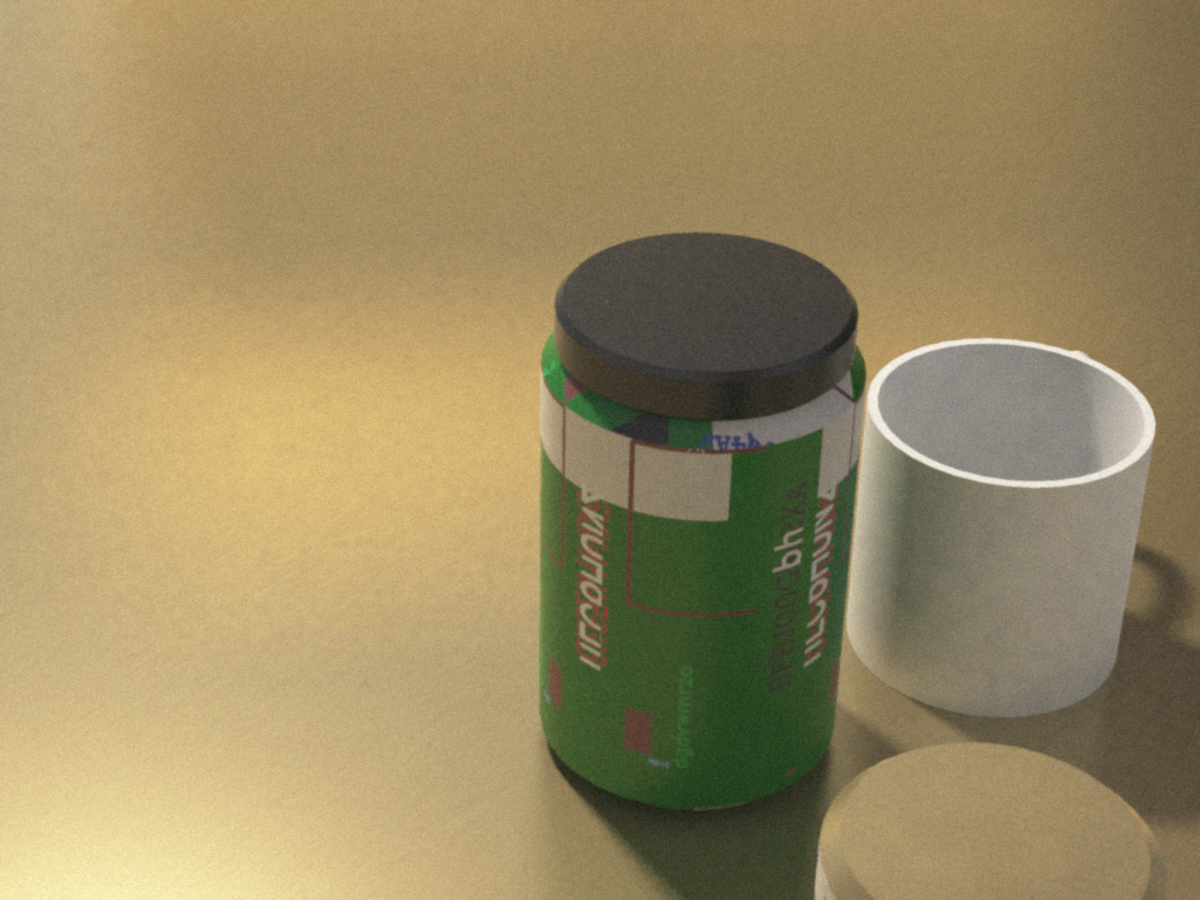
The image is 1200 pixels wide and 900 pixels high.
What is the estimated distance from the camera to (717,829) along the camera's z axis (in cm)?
65.9

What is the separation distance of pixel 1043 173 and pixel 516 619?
1.333 ft

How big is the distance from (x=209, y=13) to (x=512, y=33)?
156 mm

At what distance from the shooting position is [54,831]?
2.144 feet

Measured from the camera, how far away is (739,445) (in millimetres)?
593

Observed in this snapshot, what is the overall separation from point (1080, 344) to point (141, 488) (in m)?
0.365

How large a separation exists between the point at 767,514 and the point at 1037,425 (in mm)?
167

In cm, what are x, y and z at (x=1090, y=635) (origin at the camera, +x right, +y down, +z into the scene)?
(14.9, 5.6, 69.8)

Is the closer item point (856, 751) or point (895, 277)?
point (856, 751)

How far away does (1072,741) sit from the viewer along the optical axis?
2.280ft

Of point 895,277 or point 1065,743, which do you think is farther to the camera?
point 895,277

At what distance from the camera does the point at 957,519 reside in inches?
26.40

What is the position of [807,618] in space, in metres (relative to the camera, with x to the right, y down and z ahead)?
(0.057, 0.046, 0.636)

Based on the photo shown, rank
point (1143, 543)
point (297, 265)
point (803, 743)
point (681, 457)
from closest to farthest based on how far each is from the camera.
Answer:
1. point (681, 457)
2. point (803, 743)
3. point (1143, 543)
4. point (297, 265)

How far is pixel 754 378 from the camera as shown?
587 mm

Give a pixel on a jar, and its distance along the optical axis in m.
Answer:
[696,516], 0.604 m

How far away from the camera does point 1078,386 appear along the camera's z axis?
725mm

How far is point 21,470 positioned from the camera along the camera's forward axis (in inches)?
31.92
